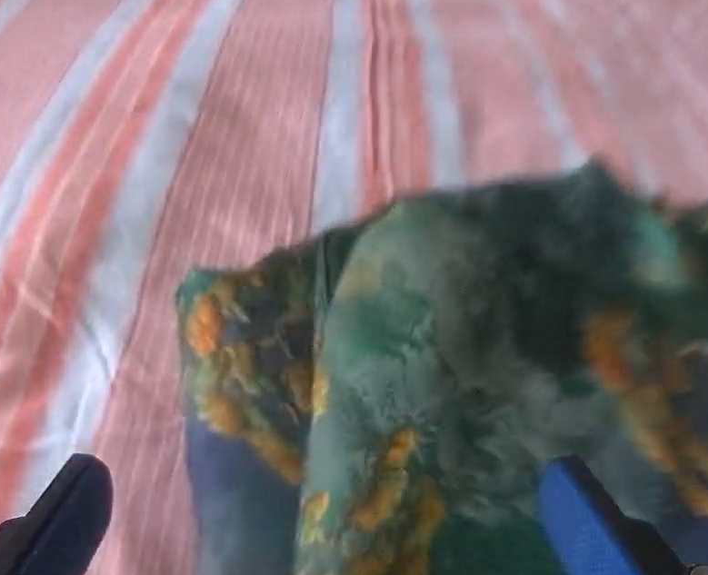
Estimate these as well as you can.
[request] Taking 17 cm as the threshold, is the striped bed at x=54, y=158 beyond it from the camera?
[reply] Yes.
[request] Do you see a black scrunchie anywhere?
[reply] No.
